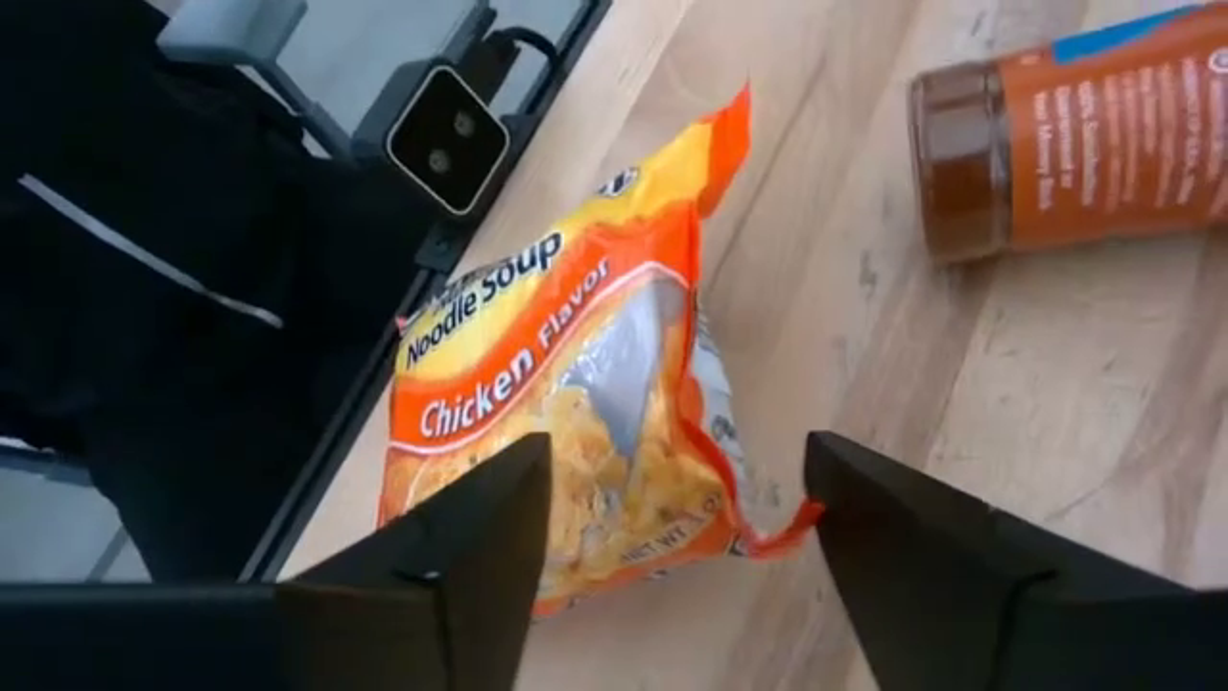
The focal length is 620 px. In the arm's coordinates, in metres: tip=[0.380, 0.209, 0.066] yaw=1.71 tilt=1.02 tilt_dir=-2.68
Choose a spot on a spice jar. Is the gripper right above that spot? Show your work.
Spice jar: pixel (1071, 131)
Where the gripper would land: (677, 453)
Error right in the picture ≈ 0.080 m
Error up in the picture ≈ 0.055 m
Picture right, in the arm's axes = (cos(yaw), sin(yaw)) = (cos(1.71), sin(1.71)) = (-0.139, 0.990)
Picture up, in the arm's axes = (-sin(yaw), cos(yaw)) = (-0.990, -0.139)
Move = error right × picture right + error up × picture up = 0.080 × (-0.139, 0.990) + 0.055 × (-0.990, -0.139) = (-0.066, 0.072) m
New position = tip + move = (0.380, 0.209) + (-0.066, 0.072) = (0.314, 0.281) m
Length of the move = √((-0.066)² + 0.072²) = 0.098 m
Lined up (within 0.02 m)? 0.098 ≥ 0.02, so no
